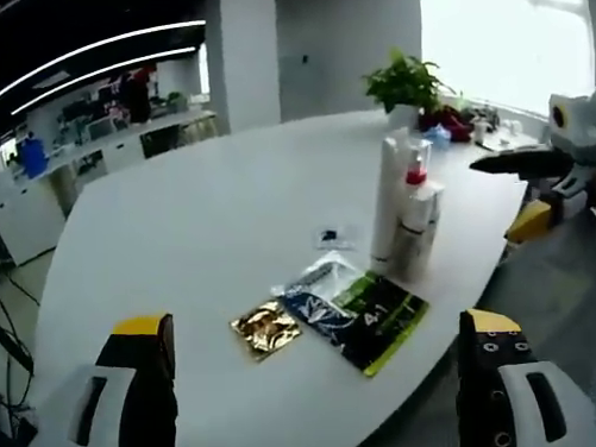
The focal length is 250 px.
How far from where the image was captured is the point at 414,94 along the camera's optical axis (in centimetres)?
81.8

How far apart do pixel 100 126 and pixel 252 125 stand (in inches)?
83.97

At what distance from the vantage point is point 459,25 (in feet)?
4.169

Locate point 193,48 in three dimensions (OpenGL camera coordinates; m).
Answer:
(-2.219, 3.555, -3.934)

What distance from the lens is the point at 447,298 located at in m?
0.265

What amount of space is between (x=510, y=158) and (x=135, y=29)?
4.862 meters

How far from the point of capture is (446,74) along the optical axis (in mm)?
1614

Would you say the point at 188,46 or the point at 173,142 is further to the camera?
the point at 188,46

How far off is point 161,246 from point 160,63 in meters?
5.286

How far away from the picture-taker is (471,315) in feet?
0.294

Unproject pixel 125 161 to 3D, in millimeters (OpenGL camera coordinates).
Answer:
(-1571, 534, -1841)

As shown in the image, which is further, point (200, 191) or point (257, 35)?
point (257, 35)

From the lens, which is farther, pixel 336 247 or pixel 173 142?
pixel 173 142

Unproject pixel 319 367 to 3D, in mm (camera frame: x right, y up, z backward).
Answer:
(20, -143, -219)

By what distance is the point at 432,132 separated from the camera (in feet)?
2.491

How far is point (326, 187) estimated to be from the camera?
553mm

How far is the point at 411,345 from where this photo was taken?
0.225 meters

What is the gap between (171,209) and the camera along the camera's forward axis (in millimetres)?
522

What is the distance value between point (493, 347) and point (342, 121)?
128.3 centimetres

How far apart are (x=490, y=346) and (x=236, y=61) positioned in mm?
2929

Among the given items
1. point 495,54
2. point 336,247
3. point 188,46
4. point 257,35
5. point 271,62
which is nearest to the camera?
point 336,247

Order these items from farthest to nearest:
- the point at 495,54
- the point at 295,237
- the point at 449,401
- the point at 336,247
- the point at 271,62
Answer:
the point at 271,62 → the point at 495,54 → the point at 295,237 → the point at 336,247 → the point at 449,401

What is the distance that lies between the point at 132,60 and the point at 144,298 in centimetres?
537.7
